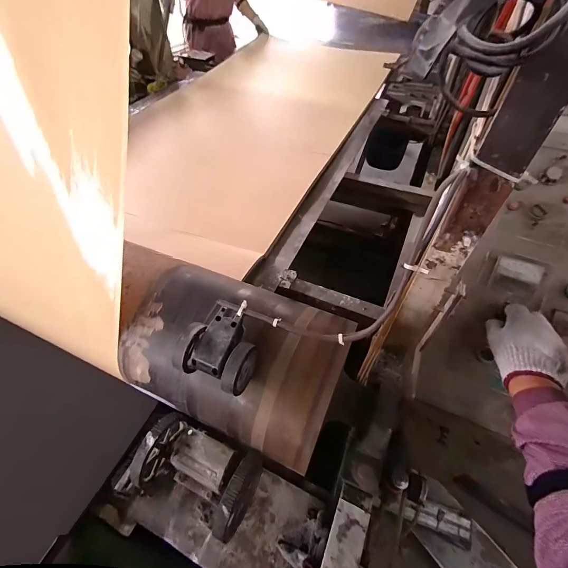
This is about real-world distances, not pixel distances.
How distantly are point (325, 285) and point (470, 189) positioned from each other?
107.2 cm

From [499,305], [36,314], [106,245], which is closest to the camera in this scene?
[106,245]

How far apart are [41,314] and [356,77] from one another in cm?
217.1

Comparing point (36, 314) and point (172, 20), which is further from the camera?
point (172, 20)

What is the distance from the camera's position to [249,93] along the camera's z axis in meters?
1.774

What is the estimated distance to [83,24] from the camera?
319 millimetres

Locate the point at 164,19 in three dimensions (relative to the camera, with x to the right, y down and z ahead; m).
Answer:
(-0.708, -1.565, 1.803)

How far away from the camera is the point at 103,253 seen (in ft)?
1.385

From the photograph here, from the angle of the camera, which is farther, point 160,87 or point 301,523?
point 160,87

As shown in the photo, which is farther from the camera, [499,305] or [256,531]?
[499,305]

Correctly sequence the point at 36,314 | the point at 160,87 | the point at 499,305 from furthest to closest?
the point at 160,87 > the point at 36,314 > the point at 499,305

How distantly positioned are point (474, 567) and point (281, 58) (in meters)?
2.685

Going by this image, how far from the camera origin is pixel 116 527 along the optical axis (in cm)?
49.8

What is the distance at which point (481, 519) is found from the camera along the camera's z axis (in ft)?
3.171

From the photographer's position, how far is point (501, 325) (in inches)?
18.80

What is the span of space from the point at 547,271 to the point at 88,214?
73.8cm

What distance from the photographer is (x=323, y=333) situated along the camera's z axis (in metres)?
0.423

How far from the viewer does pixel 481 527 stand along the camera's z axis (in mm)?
964

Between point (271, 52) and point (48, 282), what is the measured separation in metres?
1.968

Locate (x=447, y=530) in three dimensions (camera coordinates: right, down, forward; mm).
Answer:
(529, 797, 986)

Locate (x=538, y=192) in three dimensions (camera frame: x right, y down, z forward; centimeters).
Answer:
(46.1, -16.6, 55.2)

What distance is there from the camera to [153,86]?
1778 millimetres

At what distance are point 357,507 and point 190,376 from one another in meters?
0.304
